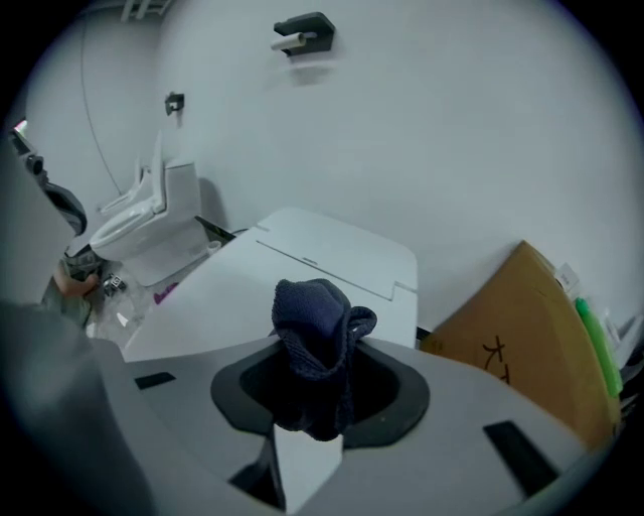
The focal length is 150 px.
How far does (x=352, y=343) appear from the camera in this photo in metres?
0.08

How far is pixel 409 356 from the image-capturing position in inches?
2.61

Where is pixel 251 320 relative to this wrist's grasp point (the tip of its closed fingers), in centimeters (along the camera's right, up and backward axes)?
(-9.4, -3.4, -8.7)

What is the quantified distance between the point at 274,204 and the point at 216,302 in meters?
0.56

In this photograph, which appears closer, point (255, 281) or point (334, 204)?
point (255, 281)

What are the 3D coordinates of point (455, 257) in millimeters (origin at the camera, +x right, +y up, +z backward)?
(437, 5, -409)

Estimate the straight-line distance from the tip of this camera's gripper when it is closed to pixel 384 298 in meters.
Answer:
0.18

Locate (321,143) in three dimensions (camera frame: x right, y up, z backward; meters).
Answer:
(-0.004, 0.375, -0.425)

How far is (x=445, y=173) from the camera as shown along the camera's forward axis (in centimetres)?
31.1

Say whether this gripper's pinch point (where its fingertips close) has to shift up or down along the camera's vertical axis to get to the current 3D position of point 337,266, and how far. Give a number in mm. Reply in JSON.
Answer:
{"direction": "up", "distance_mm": 39}

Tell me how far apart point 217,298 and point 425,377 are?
26.4 centimetres

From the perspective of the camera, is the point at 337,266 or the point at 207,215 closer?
the point at 337,266

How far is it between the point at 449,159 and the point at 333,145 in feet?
1.10

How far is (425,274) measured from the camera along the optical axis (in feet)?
1.63

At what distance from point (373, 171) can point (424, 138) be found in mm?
169

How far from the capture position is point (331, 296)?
99mm

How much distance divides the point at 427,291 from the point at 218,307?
658mm

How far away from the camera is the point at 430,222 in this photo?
40.1 cm

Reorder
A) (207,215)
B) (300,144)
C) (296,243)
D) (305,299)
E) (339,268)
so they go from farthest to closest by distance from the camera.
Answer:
(207,215) > (300,144) > (296,243) > (339,268) > (305,299)

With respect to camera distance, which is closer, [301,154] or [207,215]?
[301,154]

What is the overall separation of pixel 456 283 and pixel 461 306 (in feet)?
0.41

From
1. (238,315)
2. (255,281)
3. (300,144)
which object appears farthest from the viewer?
(300,144)

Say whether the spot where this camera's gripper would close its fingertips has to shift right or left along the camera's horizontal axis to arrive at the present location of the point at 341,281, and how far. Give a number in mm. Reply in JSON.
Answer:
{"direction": "right", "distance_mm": 40}

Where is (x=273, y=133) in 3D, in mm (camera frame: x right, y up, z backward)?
(-189, 480, -470)

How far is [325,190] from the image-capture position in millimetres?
515

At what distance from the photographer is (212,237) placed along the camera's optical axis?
105.2 centimetres

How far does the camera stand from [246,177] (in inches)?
25.82
